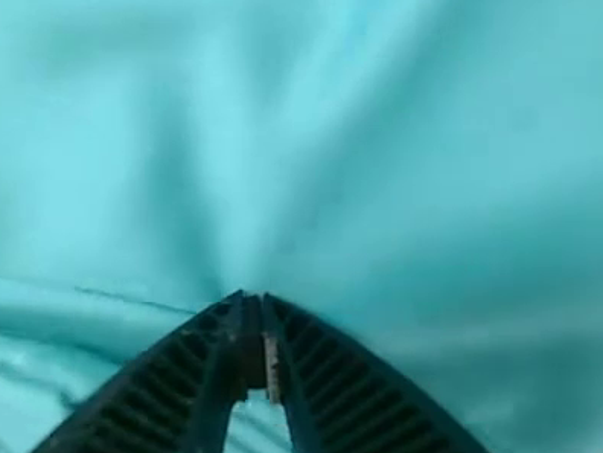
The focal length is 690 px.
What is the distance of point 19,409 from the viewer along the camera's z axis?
137 mm

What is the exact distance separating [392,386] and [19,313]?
0.075m

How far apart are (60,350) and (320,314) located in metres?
0.051

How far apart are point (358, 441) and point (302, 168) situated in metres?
0.048

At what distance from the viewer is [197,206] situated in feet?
0.408

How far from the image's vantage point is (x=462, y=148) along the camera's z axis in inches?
4.66

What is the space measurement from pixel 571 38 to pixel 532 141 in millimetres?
17

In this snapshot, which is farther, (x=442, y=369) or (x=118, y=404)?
(x=442, y=369)

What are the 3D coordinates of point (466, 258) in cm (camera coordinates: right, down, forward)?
(3.0, 0.6, 12.5)

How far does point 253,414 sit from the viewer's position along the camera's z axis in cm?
14.2

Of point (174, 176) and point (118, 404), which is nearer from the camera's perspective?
point (118, 404)

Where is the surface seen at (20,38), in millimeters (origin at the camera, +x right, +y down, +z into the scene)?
(-46, -31, 115)

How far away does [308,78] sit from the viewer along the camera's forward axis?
115mm

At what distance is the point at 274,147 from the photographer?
11.9 cm

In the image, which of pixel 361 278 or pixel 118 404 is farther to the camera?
pixel 361 278

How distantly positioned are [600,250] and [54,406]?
0.349ft

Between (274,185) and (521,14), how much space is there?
0.161ft

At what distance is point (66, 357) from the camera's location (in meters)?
0.135

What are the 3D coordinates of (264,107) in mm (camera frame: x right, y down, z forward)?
(-6, -20, 117)

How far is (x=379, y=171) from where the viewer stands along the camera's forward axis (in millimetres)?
120

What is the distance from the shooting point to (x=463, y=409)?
0.454 feet
